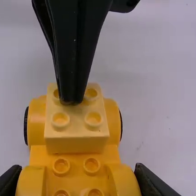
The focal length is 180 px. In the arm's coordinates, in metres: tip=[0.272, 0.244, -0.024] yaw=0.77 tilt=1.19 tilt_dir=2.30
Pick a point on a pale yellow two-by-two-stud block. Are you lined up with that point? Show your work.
Pale yellow two-by-two-stud block: at (77, 130)
Going straight down, the gripper lands at: (77, 174)
Offset right in the image ≈ -0.002 m
Offset up in the image ≈ 0.014 m
Image right, in the arm's axes = (cos(yaw), sin(yaw)) = (cos(0.77), sin(0.77)) = (0.718, 0.696)
Image up, in the arm's axes = (-sin(yaw), cos(yaw)) = (-0.696, 0.718)
Move = offset right × image right + offset up × image up = -0.002 × (0.718, 0.696) + 0.014 × (-0.696, 0.718) = (-0.011, 0.009) m
Target = tip + move = (0.272, 0.244) + (-0.011, 0.009) = (0.261, 0.253) m
Distance to move = √((-0.011)² + 0.009²) = 0.014 m
Lined up (within 0.02 m)? 0.014 < 0.02, so yes
